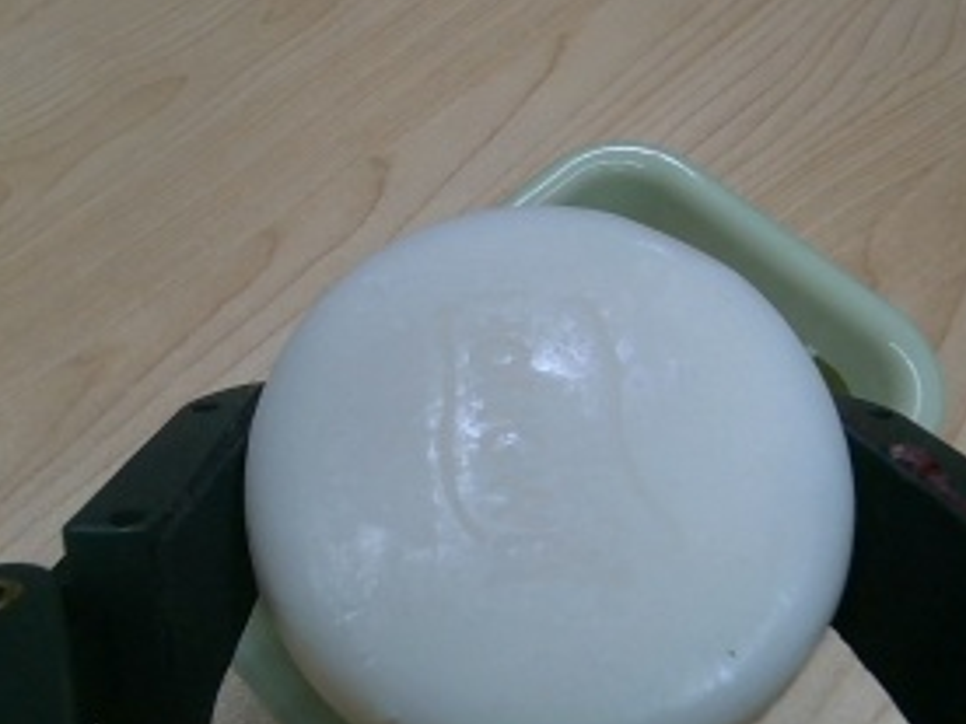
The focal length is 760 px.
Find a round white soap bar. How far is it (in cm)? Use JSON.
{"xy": [551, 473], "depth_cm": 7.3}
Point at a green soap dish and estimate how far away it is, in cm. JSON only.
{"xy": [628, 180], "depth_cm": 14.7}
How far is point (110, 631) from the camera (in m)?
0.067
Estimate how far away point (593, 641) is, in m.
0.067
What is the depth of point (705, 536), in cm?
7.1
